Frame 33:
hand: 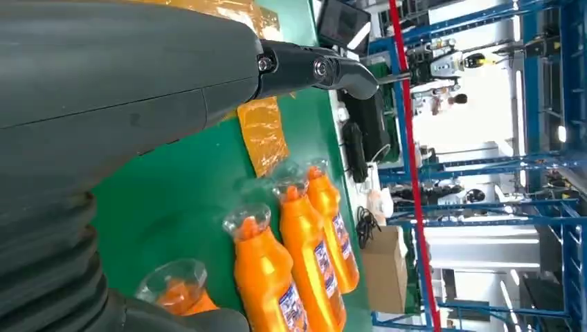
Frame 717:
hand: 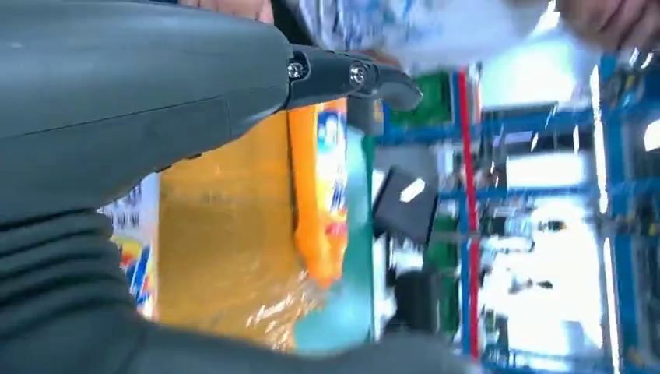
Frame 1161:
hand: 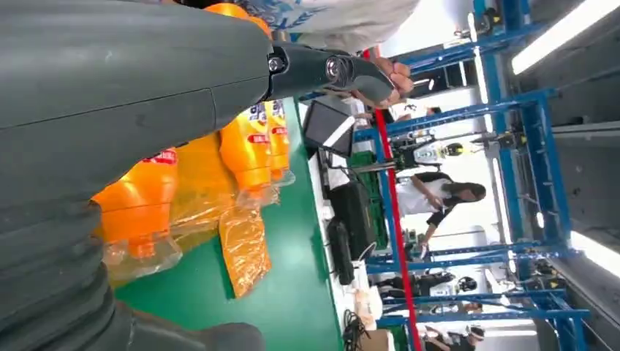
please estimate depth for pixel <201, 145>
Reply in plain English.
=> The z-distance from the camera to pixel <201, 145> is 448 mm.
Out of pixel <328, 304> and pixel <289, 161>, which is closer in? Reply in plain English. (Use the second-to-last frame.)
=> In the comparison between pixel <328, 304> and pixel <289, 161>, the closer to the camera is pixel <289, 161>.
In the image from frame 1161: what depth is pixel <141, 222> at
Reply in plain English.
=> The camera sees pixel <141, 222> at a depth of 268 mm.
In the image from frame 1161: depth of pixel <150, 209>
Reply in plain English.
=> The range from the camera to pixel <150, 209> is 274 mm.
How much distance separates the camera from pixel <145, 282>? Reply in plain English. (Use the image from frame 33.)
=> Pixel <145, 282> has a depth from the camera of 281 mm.
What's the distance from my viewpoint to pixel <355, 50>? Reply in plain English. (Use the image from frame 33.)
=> As far as I can tell, pixel <355, 50> is 876 mm from the camera.
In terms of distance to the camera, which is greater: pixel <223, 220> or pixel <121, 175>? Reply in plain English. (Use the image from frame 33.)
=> Between pixel <223, 220> and pixel <121, 175>, the greater distance from the camera belongs to pixel <223, 220>.
